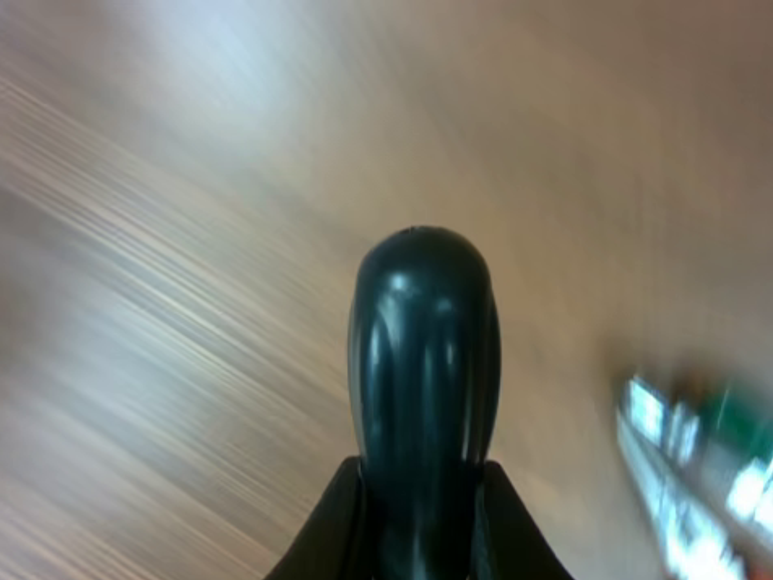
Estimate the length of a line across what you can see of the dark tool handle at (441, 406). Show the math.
Real span ≈ 2.0 cm
Edge pixels: (353, 406), (496, 406)
Span in pixels = 496 - 353 = 143 px
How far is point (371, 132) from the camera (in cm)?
17.9
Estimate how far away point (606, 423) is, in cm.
18.6
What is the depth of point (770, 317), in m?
0.17
